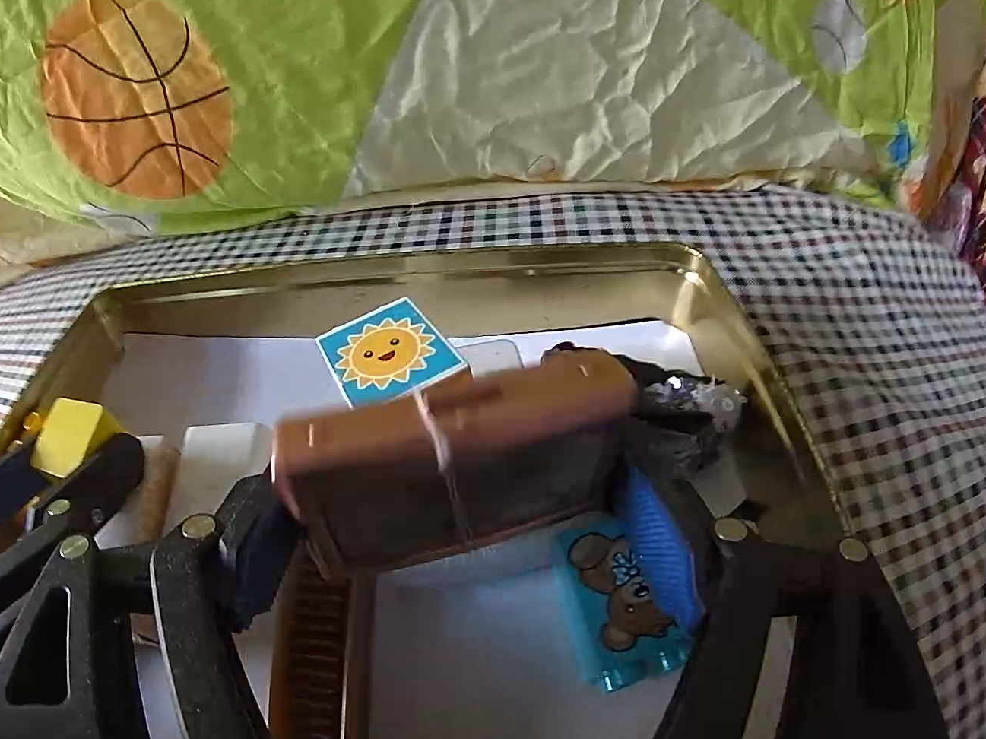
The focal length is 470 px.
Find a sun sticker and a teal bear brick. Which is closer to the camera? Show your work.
Sun sticker: pixel (388, 353), depth ≈ 12.4 cm
Teal bear brick: pixel (630, 607), depth ≈ 8.4 cm
Depths: 8.4 < 12.4
Answer: teal bear brick
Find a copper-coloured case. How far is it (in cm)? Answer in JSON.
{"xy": [455, 455], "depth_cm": 8.1}
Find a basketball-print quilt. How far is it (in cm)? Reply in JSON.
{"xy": [455, 14], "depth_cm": 21.6}
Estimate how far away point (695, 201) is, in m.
0.279
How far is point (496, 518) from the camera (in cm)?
9.2
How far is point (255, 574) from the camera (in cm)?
6.8
